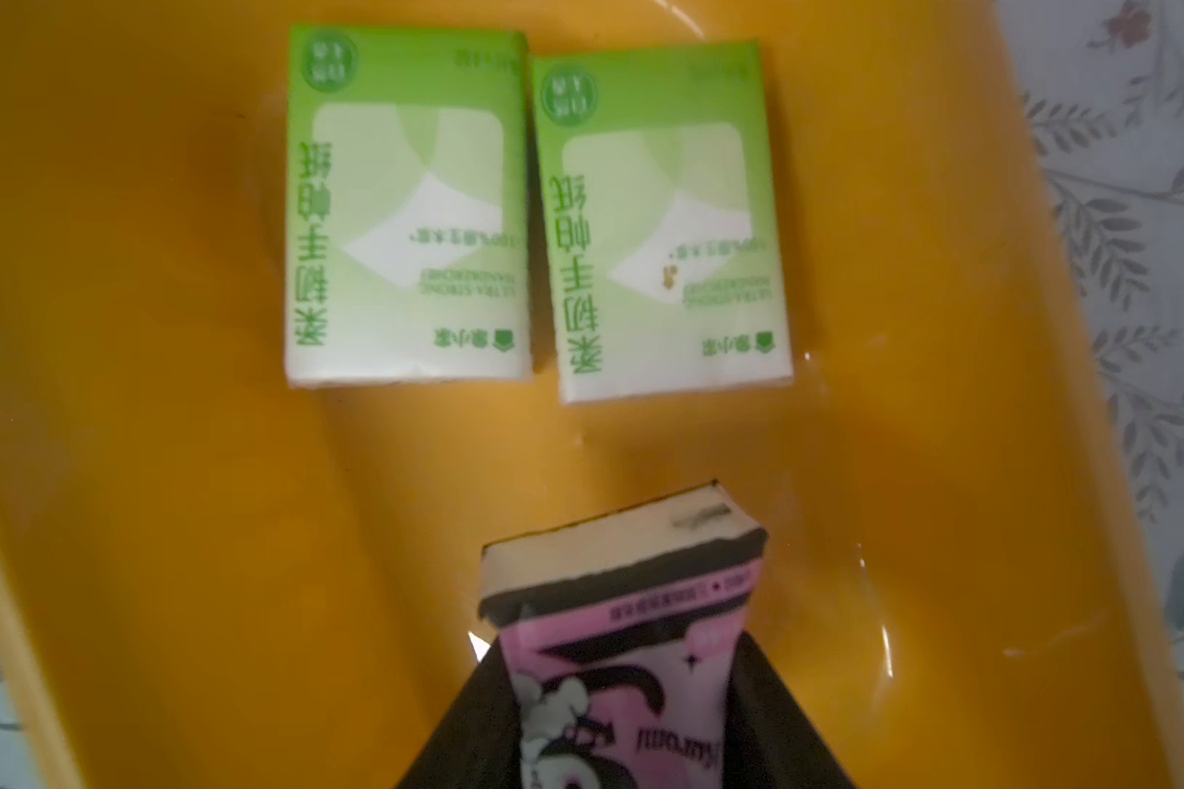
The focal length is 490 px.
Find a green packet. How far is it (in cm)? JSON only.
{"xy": [407, 105], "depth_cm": 10.3}
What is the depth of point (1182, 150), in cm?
14.8
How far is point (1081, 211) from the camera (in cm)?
14.6
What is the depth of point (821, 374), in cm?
13.6
